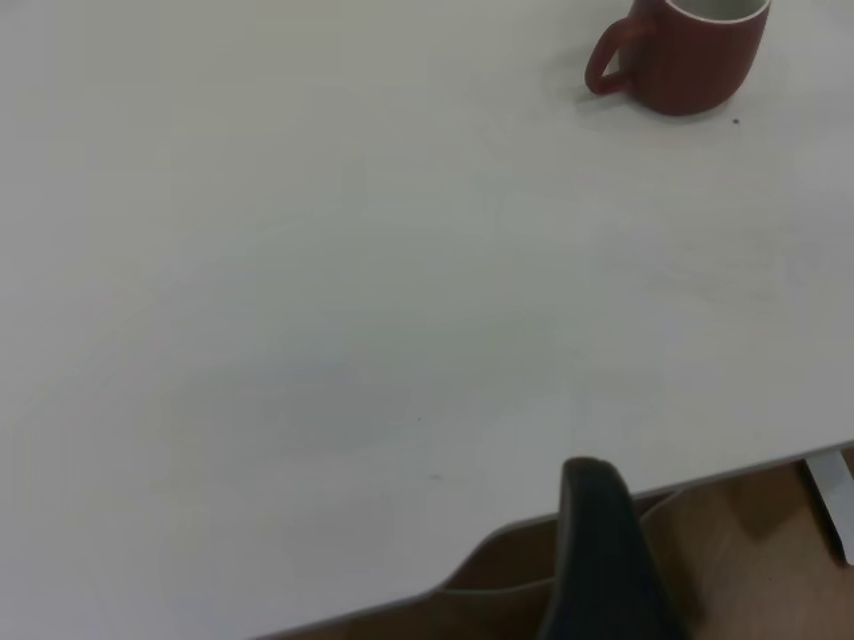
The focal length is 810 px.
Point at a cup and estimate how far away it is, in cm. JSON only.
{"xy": [686, 52], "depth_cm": 53.4}
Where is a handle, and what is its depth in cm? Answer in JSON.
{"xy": [627, 30], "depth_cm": 53.1}
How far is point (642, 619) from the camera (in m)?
0.084
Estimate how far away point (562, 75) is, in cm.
60.4
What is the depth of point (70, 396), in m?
0.475
